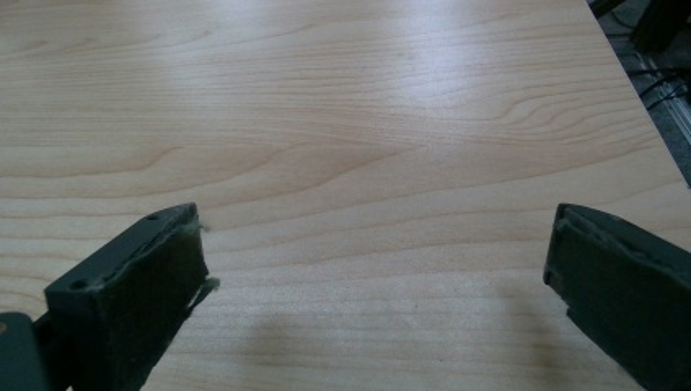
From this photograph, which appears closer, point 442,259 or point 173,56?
point 442,259

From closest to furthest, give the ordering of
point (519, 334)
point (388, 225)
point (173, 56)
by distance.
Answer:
point (519, 334) < point (388, 225) < point (173, 56)

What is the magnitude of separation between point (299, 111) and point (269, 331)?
9.8 cm

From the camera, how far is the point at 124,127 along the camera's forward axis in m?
0.172

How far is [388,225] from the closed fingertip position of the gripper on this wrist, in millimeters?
14

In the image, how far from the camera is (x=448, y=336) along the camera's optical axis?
0.101 meters

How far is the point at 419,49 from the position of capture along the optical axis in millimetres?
181

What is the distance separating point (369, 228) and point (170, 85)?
13.9 cm

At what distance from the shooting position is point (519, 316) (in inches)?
4.03

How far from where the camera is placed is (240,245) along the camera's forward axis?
0.415 ft

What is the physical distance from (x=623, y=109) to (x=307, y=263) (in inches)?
5.50

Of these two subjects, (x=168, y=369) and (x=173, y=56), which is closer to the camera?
(x=168, y=369)

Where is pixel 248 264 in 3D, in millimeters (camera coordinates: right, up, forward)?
(-33, -24, 122)

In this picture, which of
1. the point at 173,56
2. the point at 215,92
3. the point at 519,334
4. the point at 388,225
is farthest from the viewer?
the point at 173,56

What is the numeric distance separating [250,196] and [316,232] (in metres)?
0.033

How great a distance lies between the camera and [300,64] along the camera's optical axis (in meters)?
0.185

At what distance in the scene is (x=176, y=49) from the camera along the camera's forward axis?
20.9cm

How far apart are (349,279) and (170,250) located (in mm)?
59

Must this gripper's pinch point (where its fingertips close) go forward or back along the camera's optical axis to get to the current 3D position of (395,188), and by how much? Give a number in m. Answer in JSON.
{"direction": "forward", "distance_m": 0.021}

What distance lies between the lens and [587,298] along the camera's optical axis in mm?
76

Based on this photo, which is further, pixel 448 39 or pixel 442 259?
pixel 448 39

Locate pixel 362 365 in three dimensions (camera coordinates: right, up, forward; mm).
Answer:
(5, -48, 100)

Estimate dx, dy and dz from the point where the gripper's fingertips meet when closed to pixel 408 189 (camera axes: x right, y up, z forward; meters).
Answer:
(0.015, 0.009, 0.020)

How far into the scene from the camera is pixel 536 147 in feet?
0.447

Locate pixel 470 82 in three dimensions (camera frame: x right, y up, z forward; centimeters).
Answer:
(5.7, 5.2, 16.2)

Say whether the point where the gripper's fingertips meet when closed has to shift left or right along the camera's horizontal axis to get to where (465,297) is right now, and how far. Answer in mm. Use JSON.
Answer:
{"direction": "right", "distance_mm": 28}
